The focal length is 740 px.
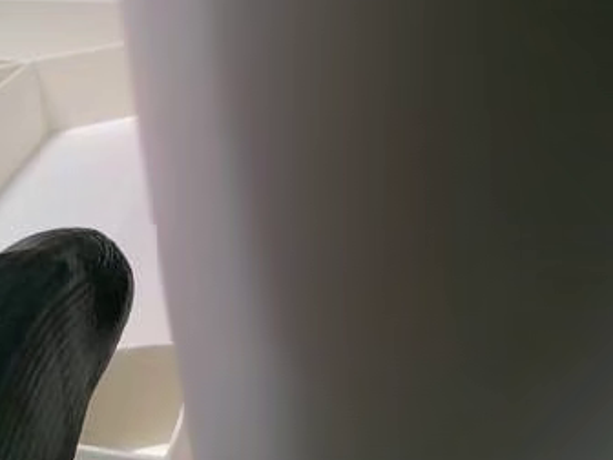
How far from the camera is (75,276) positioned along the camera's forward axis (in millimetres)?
80

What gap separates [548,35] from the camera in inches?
1.94

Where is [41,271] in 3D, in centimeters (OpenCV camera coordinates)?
(-2.8, 0.4, 7.7)

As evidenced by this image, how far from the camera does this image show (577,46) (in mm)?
50

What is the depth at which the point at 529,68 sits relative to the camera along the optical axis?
0.165 feet

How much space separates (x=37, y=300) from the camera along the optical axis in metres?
0.072

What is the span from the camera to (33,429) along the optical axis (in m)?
0.068

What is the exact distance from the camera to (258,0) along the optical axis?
54mm

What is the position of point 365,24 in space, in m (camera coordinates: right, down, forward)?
(0.004, -0.015, 0.052)

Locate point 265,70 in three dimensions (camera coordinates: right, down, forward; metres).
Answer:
(-0.003, -0.012, 0.055)

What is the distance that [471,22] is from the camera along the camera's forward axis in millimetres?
49

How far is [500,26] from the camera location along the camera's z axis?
0.049 m
